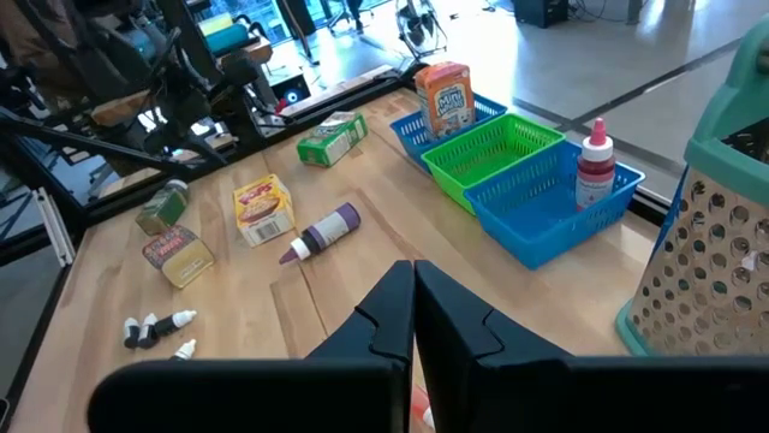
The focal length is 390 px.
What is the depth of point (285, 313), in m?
0.456
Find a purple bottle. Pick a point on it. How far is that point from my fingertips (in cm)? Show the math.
Where the fingertips would meet: at (421, 282), depth ≈ 10.9 cm
Purple bottle: at (340, 221), depth ≈ 51.6 cm
Ahead = object depth − fingertip depth = 51.6 − 10.9 = 40.7 cm
Right of the fingertips ≈ -6.6 cm
Down from the fingertips ≈ -1.1 cm
Straight-line distance = √(ahead² + right² + down²) = √(40.7² + (-6.6)² + (-1.1)²) = 41.2 cm
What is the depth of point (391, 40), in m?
3.722
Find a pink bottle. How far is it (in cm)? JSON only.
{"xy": [596, 161], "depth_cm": 38.3}
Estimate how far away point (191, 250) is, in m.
0.539
